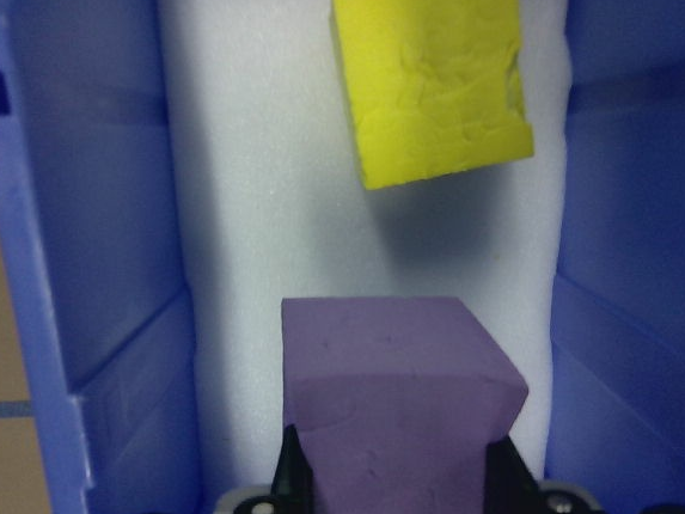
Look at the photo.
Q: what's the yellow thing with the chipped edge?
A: a foam-like block
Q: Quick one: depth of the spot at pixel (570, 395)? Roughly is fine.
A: Approx. 10 in.
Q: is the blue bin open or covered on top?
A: open
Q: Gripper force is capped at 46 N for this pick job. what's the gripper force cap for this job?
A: The gripper force cap is 46 N.
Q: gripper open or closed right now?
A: closed on an object
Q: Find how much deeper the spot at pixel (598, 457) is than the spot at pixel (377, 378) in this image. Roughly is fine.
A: Approx. 4 in.
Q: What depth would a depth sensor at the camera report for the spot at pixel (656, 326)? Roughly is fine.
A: Approx. 7 in.
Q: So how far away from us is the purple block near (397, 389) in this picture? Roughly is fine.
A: Approx. 5 in.
